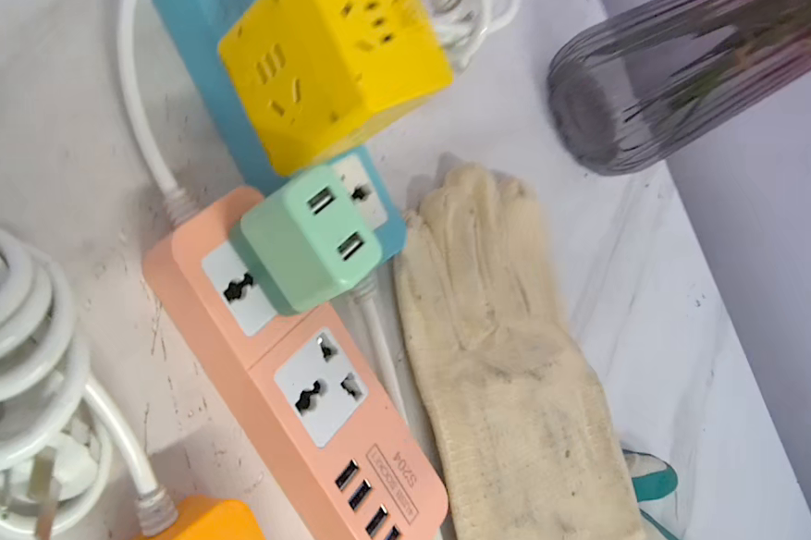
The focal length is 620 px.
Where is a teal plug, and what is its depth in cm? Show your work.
Location: (304, 240)
Opposite edges: (274, 193), (339, 294)
Apparent size = √((339 - 274)² + (294 - 193)²) = 120 px
Physical size ≈ 3.9 cm
Distance = focal length · physical size / apparent size = 620 · 3.9 / 120 = 20.1 cm
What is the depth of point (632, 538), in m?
0.350
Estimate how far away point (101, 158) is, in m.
0.255
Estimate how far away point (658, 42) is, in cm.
40.8
